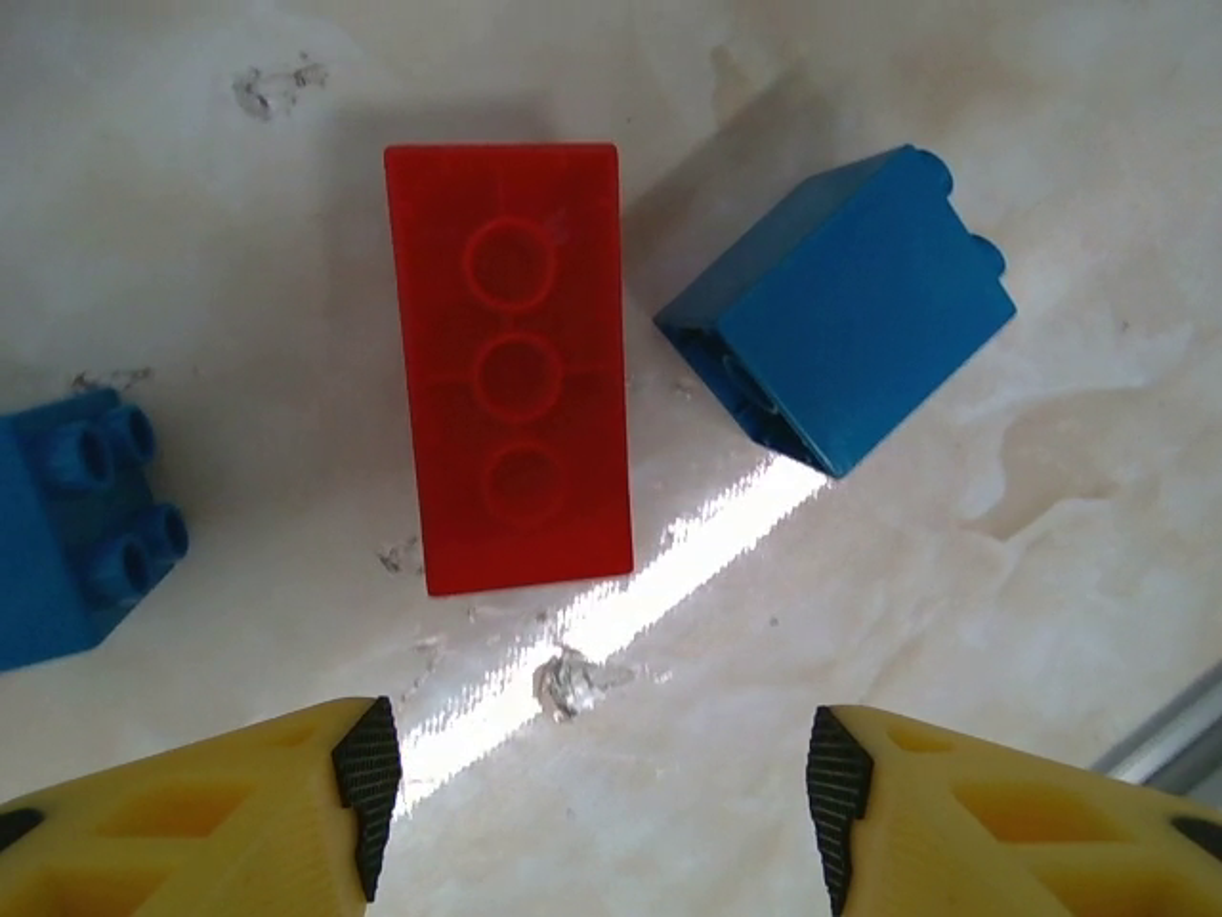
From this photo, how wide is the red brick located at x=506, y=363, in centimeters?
That'd be about 3.1 cm.
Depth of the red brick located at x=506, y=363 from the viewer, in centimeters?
It's 10.8 cm away.
